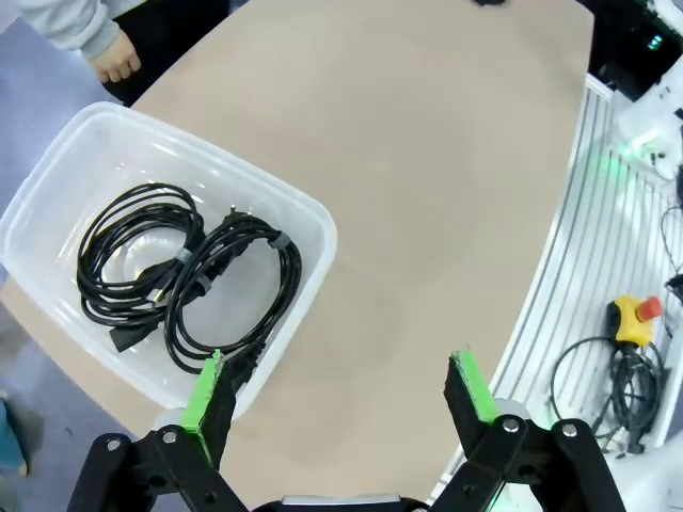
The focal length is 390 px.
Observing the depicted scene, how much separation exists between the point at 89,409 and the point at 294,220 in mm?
1317

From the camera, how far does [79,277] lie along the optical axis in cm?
32.7

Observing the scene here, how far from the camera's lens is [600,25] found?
1244 millimetres

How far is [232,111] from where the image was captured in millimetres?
484

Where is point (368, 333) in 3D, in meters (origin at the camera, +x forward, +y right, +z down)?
(0.413, 0.031, 0.075)

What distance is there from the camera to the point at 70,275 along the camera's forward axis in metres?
0.39

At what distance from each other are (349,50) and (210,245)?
0.39m

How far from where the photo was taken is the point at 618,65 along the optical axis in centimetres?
180.3

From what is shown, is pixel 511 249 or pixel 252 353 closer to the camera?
pixel 252 353

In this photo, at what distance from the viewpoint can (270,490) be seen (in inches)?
13.96

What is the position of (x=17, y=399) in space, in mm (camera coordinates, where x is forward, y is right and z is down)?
(1109, -1313, 552)

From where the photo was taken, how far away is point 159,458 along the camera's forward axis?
9.0 cm

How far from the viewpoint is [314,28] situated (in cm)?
54.5

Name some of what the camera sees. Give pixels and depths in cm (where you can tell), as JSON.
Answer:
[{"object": "clear plastic bin", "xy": [310, 228]}, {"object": "red stop button", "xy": [641, 314], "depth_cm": 52.3}]

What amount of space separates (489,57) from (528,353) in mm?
502

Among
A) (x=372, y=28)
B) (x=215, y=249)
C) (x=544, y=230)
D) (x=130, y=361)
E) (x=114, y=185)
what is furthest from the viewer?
(x=372, y=28)

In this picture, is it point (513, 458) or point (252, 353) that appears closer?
point (513, 458)

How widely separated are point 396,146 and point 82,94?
188.0cm
